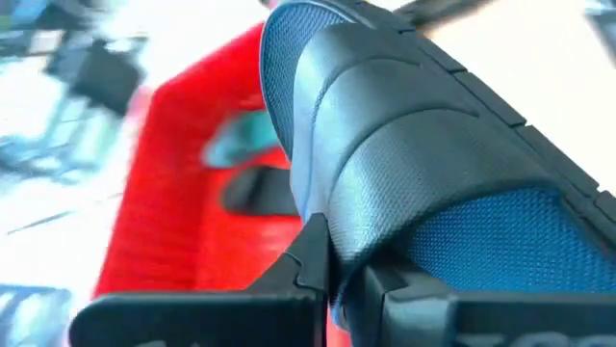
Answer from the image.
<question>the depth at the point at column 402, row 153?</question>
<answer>9cm</answer>
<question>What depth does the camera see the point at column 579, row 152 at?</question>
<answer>38cm</answer>
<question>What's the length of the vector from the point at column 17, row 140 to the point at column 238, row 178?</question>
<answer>288cm</answer>
